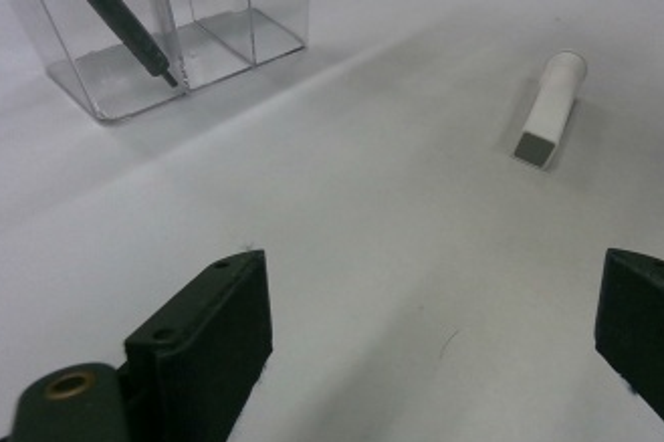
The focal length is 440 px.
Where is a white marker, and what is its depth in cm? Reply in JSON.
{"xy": [549, 109], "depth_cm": 23.6}
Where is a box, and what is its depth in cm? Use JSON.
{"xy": [225, 45], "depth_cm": 22.1}
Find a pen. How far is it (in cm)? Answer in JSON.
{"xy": [134, 31], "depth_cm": 18.2}
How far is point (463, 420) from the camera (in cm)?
14.8
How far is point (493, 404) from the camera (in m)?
0.154
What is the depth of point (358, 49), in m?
0.279
